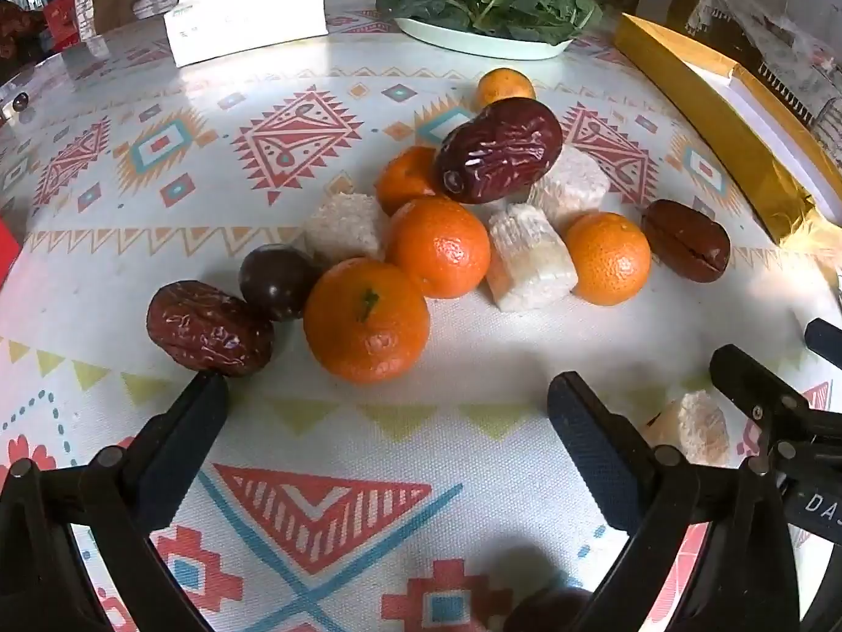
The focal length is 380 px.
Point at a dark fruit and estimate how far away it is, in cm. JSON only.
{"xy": [277, 278], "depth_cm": 10.7}
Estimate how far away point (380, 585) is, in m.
0.08
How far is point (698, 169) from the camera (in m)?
0.19
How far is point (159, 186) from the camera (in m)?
0.17
